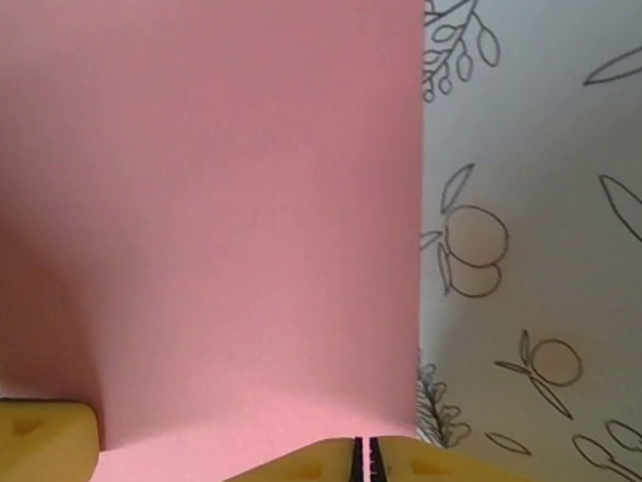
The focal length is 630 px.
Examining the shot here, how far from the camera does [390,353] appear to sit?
9.9cm

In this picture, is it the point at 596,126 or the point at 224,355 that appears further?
the point at 224,355

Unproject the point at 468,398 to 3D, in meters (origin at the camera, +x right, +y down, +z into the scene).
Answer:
(0.022, 0.024, 0.093)

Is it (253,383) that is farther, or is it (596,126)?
(253,383)

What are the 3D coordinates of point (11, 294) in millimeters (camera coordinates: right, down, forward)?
(-63, 11, 130)

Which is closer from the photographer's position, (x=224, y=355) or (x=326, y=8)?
(x=326, y=8)

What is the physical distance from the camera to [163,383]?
0.391ft

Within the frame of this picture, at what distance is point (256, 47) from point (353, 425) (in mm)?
63

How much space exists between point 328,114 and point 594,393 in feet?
0.177

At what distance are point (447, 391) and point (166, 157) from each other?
0.059 metres

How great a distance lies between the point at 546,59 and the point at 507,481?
0.051 meters

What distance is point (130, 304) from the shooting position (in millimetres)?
117

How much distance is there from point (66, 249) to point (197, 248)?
30 mm

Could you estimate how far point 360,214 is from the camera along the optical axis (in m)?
0.094

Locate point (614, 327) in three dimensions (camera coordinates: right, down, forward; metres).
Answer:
(0.038, 0.011, 0.078)

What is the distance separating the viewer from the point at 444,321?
0.304ft

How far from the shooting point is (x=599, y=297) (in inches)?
3.08

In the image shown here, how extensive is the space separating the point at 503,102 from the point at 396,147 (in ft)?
0.055

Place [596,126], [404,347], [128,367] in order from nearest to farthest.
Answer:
1. [596,126]
2. [404,347]
3. [128,367]

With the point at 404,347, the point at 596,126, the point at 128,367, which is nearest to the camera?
the point at 596,126

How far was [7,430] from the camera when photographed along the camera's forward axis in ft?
0.348

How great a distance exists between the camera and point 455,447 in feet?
0.318

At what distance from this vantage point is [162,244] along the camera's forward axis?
0.110 m
